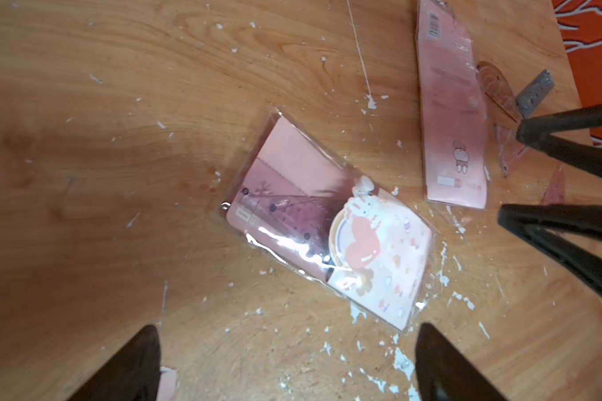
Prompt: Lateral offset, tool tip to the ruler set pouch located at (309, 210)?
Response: right 17 millimetres

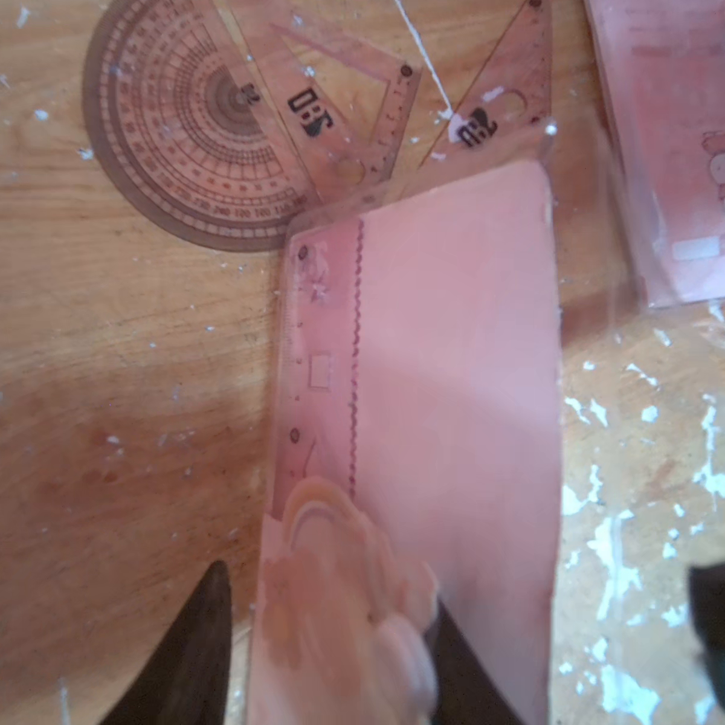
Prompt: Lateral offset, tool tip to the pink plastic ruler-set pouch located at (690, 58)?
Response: right 155 millimetres

